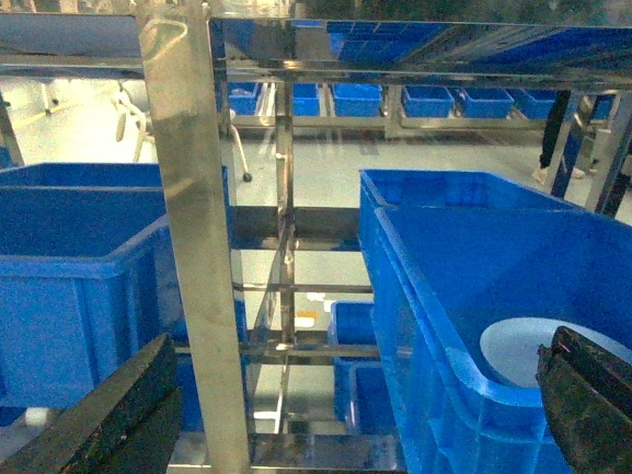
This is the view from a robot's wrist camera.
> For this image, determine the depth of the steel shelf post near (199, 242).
29.4 cm
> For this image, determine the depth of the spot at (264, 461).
41.3 cm
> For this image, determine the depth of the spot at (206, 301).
31.6 cm
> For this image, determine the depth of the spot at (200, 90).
25.0 cm
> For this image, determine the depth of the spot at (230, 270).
30.5 cm
